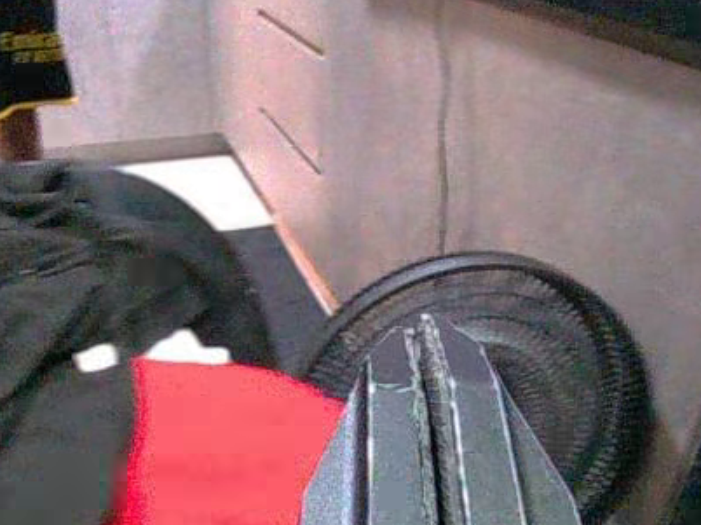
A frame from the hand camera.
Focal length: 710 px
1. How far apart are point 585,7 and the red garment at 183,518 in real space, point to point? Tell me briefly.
Close to 52.6 cm.
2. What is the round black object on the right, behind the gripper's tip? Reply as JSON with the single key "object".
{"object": "mesh basket"}
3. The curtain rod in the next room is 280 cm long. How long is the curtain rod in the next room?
The curtain rod in the next room is 280 cm long.
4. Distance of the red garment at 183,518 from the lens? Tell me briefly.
22.3 cm.
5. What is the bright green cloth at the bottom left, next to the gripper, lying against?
The cloth is red, not green; it's against black cloth.
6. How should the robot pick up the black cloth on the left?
Pinch a raised fold gently and lift slowly so that it doesn't snag or drag other things along.
